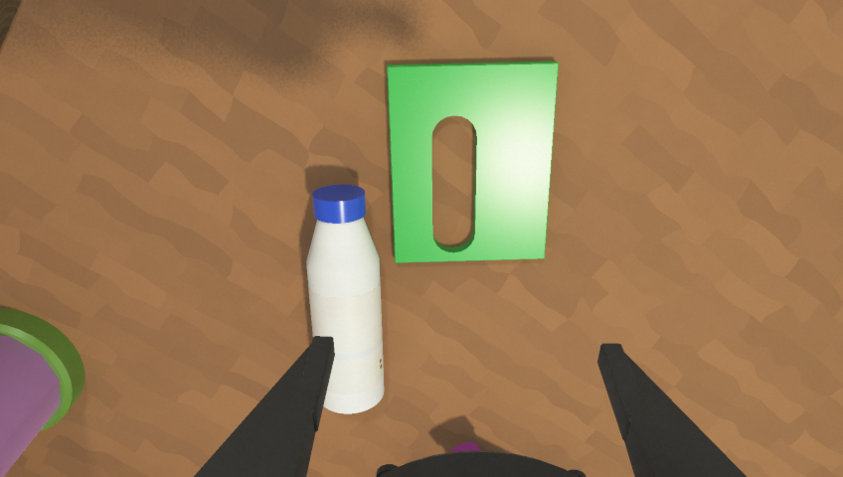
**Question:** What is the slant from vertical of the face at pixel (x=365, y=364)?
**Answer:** 57°

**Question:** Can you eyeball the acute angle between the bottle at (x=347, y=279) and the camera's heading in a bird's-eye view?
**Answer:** 3°

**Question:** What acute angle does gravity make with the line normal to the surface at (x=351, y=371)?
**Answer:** 9°

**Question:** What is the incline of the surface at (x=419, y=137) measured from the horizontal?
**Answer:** 0°

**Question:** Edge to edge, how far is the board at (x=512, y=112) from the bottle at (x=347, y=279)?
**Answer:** 0.012 metres

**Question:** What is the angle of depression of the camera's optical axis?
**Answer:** 67°

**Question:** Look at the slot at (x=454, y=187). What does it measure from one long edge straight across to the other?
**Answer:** 0.026 metres

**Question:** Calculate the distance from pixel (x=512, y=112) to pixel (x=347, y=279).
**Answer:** 0.134 metres

